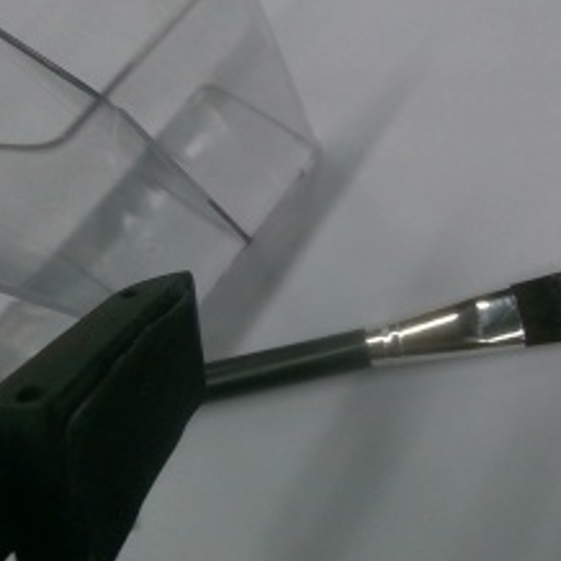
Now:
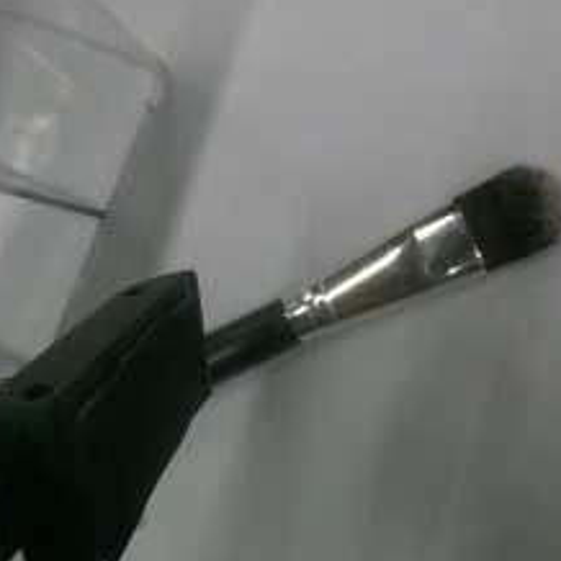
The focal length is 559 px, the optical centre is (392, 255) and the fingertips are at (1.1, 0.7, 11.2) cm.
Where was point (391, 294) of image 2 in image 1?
[449, 345]
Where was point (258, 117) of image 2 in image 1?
[378, 195]
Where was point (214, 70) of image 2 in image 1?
[354, 158]
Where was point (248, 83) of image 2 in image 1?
[376, 171]
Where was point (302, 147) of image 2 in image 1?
[405, 223]
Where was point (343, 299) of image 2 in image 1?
[412, 339]
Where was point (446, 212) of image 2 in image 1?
[504, 293]
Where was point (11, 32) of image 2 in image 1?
[224, 105]
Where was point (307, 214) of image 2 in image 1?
[399, 272]
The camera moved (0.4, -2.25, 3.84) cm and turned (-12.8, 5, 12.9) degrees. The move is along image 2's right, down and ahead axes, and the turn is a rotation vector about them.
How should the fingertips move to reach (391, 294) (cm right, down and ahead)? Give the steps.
In image 1: (449, 345)
Lens distortion: small
With the camera's turn undone = (449, 345) rotated by (12.8, -5, -12.9) degrees = (404, 211)
Shift in y = 211 - 294 = -83 px
Pixels from centre = 211 - 255 = -44 px
Depth = (focal length × move down - pixels from centre × move ahead) / shift = (559 × (-2.25) - (-44) × 3.84) / (-83) = (-1257.75 - (-168.96)) / (-83) = -1088.79 / (-83) = 13.1 cm
Right of the camera = (x - centre x) × depth / focal length = (391 - 392) × 13.1 / 559 = 0.0 cm
Down from the camera = (y - centre y) × depth / focal length = (294 - 255) × 13.1 / 559 = 0.9 cm
From the fingertips = (right, down, depth) - fingertips = (0.0, 0.9, 13.1) - (1.1, 0.7, 11.2) = (-1.1, 0.2, 1.9) cm
Between the fingers? no
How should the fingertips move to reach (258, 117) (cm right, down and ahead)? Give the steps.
In image 1: (378, 195)
Lens distortion: small
With the camera's turn undone = (378, 195) rotated by (12.8, -5, -12.9) degrees = (299, 74)
Shift in y = 74 - 117 = -43 px
Pixels from centre = 74 - 255 = -181 px
Depth = (focal length × move down - pixels from centre × move ahead) / shift = (559 × (-2.25) - (-181) × 3.84) / (-43) = (-1257.75 - (-695.04)) / (-43) = -562.71 / (-43) = 13.1 cm
Right of the camera = (x - centre x) × depth / focal length = (258 - 392) × 13.1 / 559 = -3.1 cm
Down from the camera = (y - centre y) × depth / focal length = (117 - 255) × 13.1 / 559 = -3.2 cm
From the fingertips = (right, down, depth) - fingertips = (-3.1, -3.2, 13.1) - (1.1, 0.7, 11.2) = (-4.2, -3.9, 1.9) cm
Between the fingers? no
